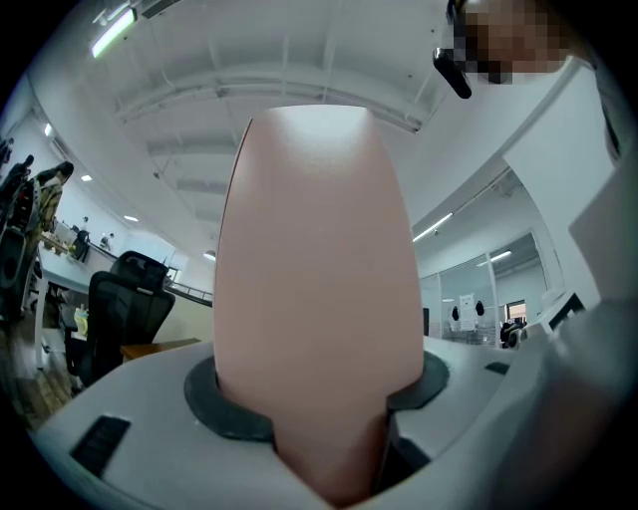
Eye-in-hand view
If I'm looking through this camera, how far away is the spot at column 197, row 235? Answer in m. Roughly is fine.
4.5 metres
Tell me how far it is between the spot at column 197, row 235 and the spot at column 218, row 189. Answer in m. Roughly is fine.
2.2 metres
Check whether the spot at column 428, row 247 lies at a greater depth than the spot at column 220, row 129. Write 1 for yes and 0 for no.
1
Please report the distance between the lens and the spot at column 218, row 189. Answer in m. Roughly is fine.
3.4 metres
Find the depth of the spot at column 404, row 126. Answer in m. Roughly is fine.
1.4 metres
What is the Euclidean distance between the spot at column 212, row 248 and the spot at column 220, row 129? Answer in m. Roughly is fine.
4.7 metres
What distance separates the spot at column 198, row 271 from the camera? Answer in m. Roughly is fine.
5.0 metres
